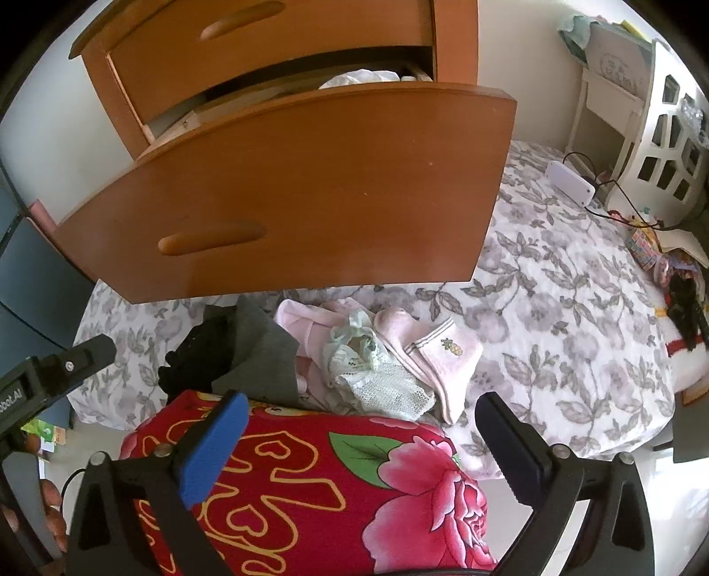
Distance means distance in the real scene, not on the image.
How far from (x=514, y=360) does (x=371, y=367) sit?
0.601 ft

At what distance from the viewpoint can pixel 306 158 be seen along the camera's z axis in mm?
118

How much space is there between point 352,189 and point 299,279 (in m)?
0.095

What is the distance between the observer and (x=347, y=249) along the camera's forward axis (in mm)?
179

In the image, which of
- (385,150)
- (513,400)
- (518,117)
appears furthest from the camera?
(518,117)

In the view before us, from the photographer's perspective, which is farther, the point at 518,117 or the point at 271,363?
the point at 518,117

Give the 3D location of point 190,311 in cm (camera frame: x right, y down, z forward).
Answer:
(-27.6, -0.1, 38.3)

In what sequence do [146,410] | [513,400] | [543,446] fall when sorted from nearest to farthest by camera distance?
1. [543,446]
2. [513,400]
3. [146,410]

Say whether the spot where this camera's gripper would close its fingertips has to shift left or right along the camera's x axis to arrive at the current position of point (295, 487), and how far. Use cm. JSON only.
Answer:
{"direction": "left", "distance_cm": 3.2}

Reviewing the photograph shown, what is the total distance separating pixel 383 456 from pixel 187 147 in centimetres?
20.0

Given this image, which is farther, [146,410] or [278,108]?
[146,410]

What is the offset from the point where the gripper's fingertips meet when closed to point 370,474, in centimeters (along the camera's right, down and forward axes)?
(0.4, 4.7, -0.8)

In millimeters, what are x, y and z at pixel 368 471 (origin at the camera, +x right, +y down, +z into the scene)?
(4, 82, 124)

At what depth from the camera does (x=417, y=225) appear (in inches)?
6.16

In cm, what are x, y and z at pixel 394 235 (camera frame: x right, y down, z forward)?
(2.2, -4.8, 16.5)

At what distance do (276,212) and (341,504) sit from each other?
162 millimetres

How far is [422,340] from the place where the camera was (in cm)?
26.4

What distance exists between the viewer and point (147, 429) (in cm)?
13.8

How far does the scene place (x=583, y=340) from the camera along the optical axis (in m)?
0.276

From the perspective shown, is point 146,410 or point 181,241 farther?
point 146,410

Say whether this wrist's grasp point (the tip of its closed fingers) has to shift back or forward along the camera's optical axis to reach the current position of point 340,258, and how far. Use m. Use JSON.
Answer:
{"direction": "forward", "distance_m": 0.058}

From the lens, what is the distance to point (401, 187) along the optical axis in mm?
132

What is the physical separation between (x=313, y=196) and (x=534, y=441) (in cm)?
15.2

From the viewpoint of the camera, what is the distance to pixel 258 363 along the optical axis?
234mm

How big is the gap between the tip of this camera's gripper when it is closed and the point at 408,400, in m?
0.121

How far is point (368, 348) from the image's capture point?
0.244 m

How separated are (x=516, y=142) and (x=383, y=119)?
675 millimetres
